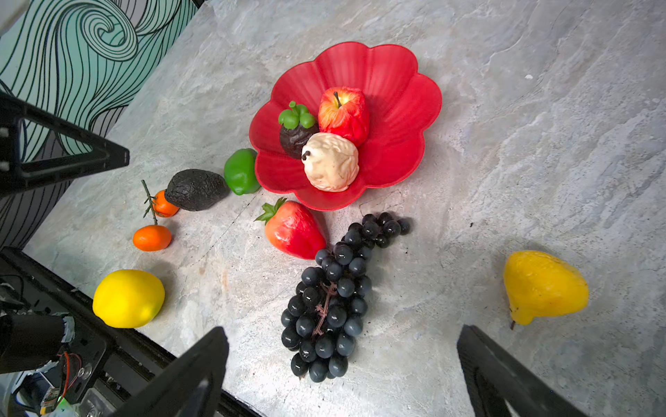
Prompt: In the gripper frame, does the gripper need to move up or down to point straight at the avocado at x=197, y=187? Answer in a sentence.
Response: Go down.

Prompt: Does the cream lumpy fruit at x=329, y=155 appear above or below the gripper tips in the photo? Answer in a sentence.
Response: In the photo, the cream lumpy fruit at x=329, y=155 is above the gripper tips.

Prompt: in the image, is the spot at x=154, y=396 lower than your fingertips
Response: Yes.

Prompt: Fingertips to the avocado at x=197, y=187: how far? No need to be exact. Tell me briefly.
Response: About 0.32 m from the avocado at x=197, y=187.

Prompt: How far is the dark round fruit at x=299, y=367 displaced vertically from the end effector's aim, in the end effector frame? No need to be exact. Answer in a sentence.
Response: Jog 0.14 m down.

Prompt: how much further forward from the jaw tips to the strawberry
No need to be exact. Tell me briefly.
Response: Approximately 0.16 m.

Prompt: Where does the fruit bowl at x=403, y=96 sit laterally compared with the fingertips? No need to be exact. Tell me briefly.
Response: Best guess: 0.09 m to the right.

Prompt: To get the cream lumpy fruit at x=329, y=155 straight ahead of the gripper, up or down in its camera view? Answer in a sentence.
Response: Move the hand up.

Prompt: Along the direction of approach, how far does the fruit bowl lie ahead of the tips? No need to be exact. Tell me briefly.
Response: Roughly 0.28 m ahead of the tips.

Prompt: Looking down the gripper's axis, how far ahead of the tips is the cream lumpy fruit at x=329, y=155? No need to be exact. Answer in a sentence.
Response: It's 0.18 m.

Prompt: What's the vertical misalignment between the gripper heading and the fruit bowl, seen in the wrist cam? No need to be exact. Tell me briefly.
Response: Looks like 0.07 m up.

